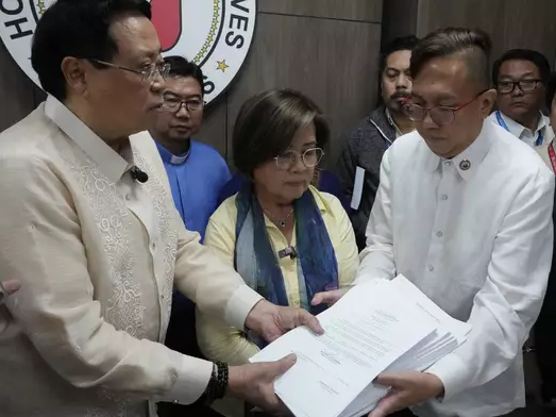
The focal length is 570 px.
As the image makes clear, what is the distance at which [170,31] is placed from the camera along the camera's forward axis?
2.50m

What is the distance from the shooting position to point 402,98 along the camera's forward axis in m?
2.82

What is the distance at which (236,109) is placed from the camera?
2789mm

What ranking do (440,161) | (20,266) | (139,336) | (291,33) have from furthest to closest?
1. (291,33)
2. (440,161)
3. (139,336)
4. (20,266)

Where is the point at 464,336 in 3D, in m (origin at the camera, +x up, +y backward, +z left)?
(-0.30, -1.33, -0.44)

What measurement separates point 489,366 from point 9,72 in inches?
81.7

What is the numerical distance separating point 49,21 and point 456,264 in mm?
1149

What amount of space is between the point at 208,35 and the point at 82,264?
1.65 meters

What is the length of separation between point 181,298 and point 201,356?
0.21 meters

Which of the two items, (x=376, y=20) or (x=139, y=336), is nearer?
(x=139, y=336)

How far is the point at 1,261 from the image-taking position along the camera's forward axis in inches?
43.7

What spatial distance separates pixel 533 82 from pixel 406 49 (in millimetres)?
701

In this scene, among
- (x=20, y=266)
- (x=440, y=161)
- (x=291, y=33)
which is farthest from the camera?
(x=291, y=33)

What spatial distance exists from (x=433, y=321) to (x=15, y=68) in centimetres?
192

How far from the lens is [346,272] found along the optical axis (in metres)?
1.79

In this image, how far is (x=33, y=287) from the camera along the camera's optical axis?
1108mm

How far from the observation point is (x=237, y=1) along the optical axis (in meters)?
2.59

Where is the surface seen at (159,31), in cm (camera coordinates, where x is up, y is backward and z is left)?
(77, -249, 52)

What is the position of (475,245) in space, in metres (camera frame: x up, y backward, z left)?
(-0.10, -1.47, -0.52)

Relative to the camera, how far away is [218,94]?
2.67 metres

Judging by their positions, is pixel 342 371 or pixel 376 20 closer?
pixel 342 371

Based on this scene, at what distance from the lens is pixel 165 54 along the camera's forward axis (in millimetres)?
2506

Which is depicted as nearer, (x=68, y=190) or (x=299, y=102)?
(x=68, y=190)
